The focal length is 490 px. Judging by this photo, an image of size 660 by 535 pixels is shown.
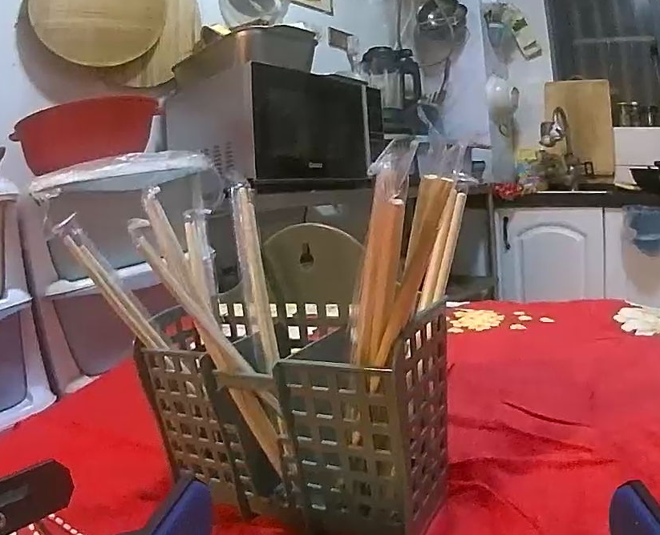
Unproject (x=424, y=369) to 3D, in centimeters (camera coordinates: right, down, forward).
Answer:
(4.5, 4.9, 22.9)

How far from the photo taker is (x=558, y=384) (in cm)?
37.1

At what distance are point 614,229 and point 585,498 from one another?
5.211 ft

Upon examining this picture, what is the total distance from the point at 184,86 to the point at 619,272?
1507 millimetres

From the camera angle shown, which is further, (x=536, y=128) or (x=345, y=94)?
(x=536, y=128)

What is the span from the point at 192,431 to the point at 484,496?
176 millimetres

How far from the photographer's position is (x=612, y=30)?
199.1 cm

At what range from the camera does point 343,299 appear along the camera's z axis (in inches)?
11.36

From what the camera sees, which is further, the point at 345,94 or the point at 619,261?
the point at 619,261

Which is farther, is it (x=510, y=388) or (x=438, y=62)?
(x=438, y=62)

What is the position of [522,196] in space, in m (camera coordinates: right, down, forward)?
(0.710, -0.285, 1.747)

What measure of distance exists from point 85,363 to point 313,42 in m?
0.831

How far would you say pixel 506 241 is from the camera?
1.805 meters

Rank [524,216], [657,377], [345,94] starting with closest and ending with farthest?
[657,377], [345,94], [524,216]

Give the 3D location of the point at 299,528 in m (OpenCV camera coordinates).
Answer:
(-0.021, 0.143, 0.246)

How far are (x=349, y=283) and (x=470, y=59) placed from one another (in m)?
2.090

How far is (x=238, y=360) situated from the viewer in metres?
0.253

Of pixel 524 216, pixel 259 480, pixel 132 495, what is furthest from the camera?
pixel 524 216

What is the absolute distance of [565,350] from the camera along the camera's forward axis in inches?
17.64

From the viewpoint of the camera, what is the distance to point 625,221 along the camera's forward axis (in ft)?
4.804

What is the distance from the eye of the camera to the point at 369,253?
188 millimetres

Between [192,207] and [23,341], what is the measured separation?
394 mm

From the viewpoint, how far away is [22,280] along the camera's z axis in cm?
68.8
